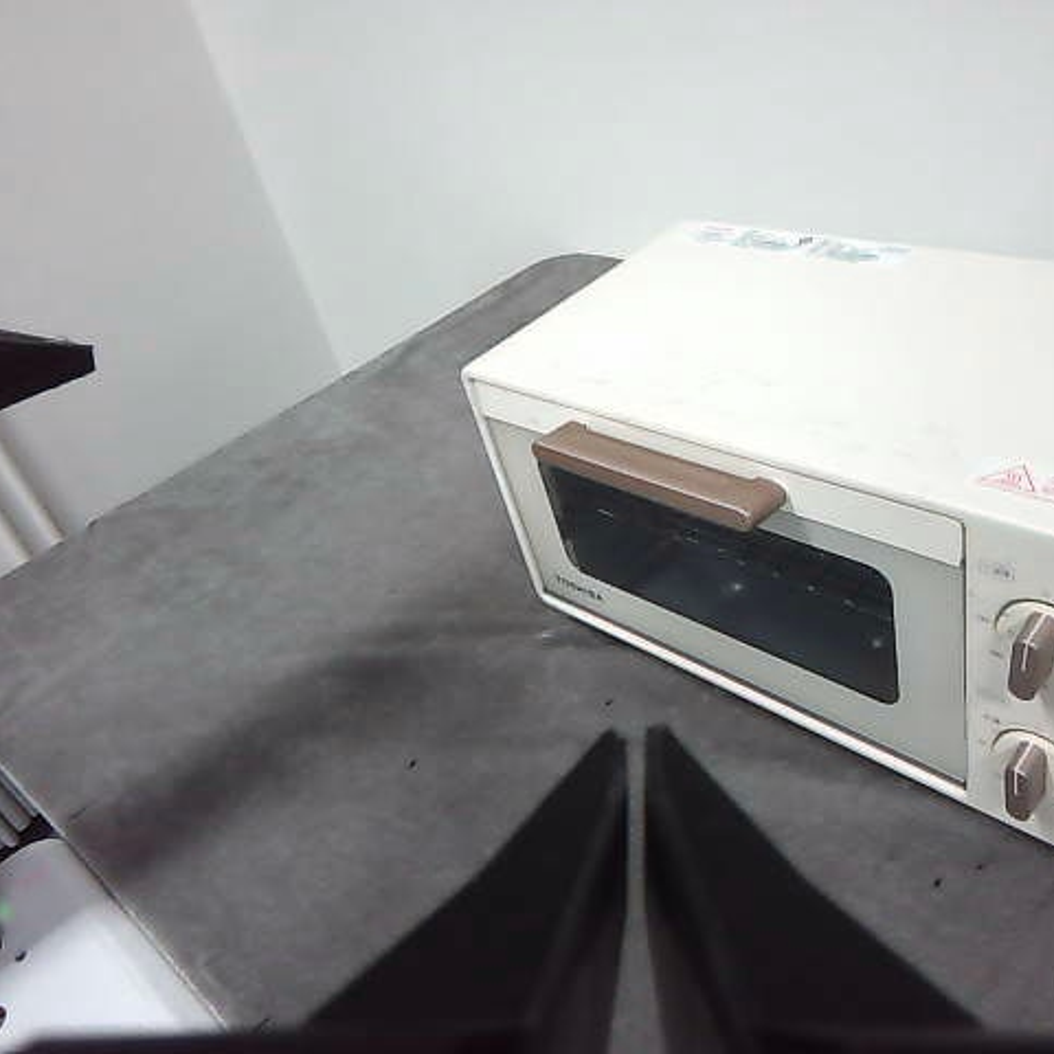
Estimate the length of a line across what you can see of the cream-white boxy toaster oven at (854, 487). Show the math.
True size ≈ 26.7 cm
Endpoints: (755, 702), (963, 253)
Size in pixels = √((963 − 755)² + (702 − 253)²) = 495 px
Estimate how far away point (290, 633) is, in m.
0.72
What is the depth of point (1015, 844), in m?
0.48
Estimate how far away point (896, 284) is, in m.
0.52
